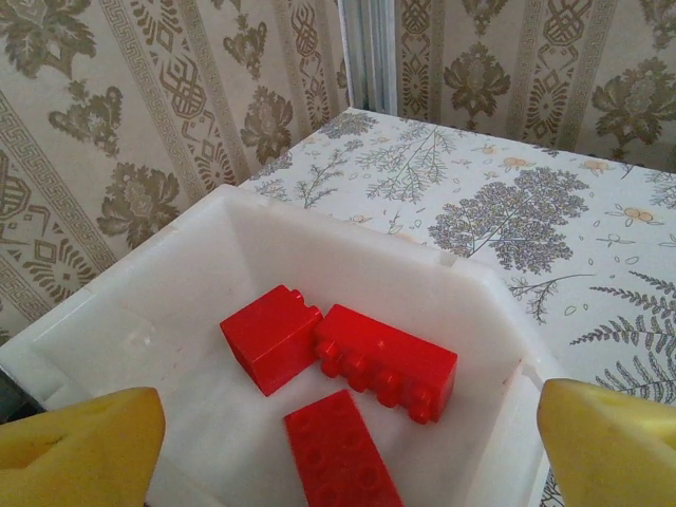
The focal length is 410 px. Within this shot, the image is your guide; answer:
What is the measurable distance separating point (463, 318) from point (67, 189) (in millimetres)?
259

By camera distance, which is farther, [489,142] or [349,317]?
[489,142]

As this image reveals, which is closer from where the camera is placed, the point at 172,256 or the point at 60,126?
the point at 172,256

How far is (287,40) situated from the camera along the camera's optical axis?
0.373 m

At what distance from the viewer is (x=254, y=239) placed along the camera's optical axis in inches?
8.34

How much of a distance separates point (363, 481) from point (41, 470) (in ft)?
0.385

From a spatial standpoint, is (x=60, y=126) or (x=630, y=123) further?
(x=630, y=123)

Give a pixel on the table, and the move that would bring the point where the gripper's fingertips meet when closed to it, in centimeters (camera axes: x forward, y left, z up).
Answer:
(592, 211), offset (18.8, -17.1, 6.4)

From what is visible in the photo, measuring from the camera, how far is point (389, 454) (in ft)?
0.590

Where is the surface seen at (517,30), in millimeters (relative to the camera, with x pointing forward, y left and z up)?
(358, -154, 197)

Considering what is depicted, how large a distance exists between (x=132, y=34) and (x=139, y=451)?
0.276 meters

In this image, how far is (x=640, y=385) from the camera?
0.627 feet

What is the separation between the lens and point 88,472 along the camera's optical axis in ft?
0.227

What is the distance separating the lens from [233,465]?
183 millimetres

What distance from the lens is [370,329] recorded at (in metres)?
0.192

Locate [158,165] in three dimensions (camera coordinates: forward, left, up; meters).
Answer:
(0.312, 0.139, 0.068)

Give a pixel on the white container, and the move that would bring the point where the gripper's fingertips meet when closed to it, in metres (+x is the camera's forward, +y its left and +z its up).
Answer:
[349,248], offset (0.081, -0.001, 0.037)

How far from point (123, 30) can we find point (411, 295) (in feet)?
0.822

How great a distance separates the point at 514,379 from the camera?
0.153m
